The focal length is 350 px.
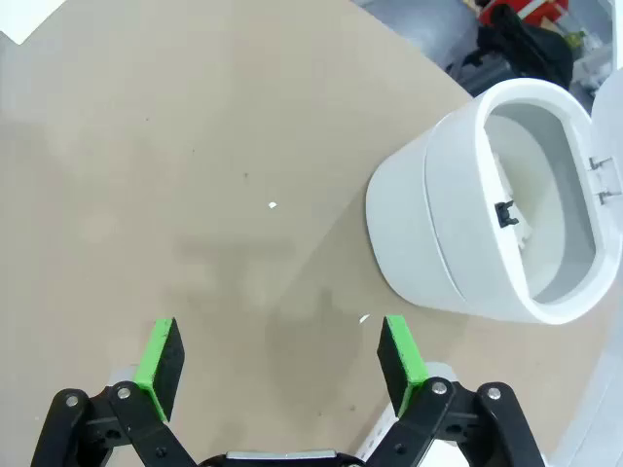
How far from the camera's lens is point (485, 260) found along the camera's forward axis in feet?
0.501

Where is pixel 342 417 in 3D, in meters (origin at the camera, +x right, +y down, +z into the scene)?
(0.024, 0.137, 0.252)

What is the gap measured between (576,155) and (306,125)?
198mm

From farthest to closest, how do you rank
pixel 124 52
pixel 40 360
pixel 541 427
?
pixel 541 427 > pixel 124 52 > pixel 40 360

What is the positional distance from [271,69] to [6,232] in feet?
0.824

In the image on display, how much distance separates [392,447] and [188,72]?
277 mm

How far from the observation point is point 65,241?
216 millimetres

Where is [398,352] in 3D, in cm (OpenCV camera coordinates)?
(3.0, 3.9, 11.7)

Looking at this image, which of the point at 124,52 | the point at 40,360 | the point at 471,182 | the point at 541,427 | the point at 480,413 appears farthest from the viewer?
the point at 541,427

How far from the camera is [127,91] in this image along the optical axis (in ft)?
0.767

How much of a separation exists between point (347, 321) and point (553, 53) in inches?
48.46

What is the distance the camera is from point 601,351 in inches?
13.26

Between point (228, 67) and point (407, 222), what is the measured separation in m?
0.183

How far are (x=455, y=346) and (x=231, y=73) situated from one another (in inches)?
11.53

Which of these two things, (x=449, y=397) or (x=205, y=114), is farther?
(x=205, y=114)

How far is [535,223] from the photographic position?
0.242 meters

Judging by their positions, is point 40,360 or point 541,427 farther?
point 541,427

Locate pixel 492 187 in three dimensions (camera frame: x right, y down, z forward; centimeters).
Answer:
(8.1, -2.4, 14.4)

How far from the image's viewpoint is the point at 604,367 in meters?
0.340

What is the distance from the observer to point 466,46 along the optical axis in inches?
57.33

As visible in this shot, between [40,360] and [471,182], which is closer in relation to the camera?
[471,182]

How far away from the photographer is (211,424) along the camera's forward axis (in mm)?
230

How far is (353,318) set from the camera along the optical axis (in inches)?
10.24
